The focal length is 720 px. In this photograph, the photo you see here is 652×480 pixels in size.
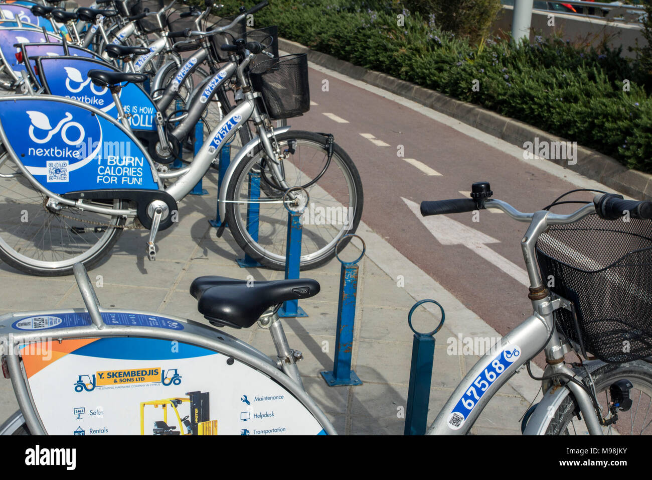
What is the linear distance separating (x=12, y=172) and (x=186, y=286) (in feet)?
4.38

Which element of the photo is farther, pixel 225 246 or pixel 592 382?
pixel 225 246

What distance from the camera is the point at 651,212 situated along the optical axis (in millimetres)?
2004

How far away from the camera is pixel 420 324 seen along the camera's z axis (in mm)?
4629

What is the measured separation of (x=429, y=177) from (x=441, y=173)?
251mm

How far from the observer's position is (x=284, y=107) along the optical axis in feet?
16.3

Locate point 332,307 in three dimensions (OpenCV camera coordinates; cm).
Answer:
(4, 44, 478)

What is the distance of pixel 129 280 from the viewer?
4875 mm

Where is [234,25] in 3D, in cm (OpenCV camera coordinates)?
(-75, -175, 589)

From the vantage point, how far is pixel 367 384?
3.82m

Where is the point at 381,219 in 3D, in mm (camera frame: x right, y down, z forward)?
(520, -194, 6711)

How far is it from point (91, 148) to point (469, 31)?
1213 cm

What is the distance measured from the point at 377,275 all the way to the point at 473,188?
295 centimetres

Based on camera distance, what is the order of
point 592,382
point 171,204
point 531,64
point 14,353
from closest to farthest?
point 14,353 → point 592,382 → point 171,204 → point 531,64

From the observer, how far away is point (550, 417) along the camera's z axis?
2.30 m

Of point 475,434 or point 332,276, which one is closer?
point 475,434

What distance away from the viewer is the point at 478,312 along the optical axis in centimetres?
490

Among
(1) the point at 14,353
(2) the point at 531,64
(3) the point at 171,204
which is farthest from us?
(2) the point at 531,64

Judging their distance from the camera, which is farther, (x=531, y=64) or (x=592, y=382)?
(x=531, y=64)

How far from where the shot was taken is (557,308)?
2277 millimetres

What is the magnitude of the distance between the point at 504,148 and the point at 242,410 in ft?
27.2

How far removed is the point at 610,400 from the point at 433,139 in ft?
26.1

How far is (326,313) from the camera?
4688 mm
